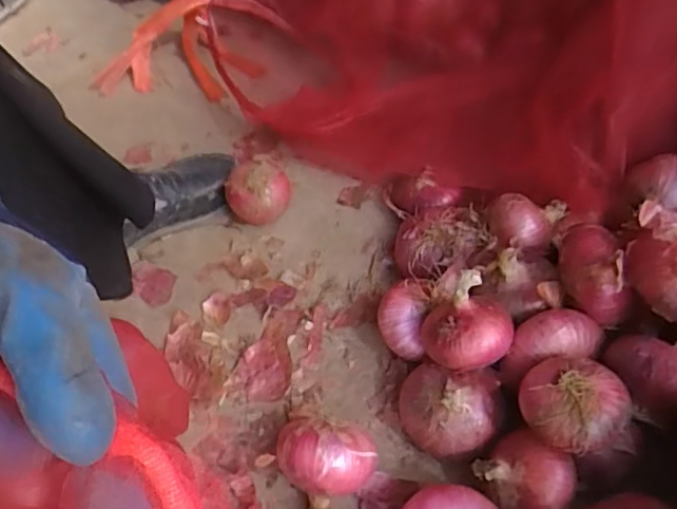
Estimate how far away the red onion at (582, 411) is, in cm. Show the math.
Edges: (518, 405), (632, 405)
True span ≈ 9.3 cm
Span in the image = 632 − 518 = 114 px
Focal length ≈ 600 px
Depth = focal length × true span ÷ span in the image = 600 × 9.3 ÷ 114 = 48.9 cm
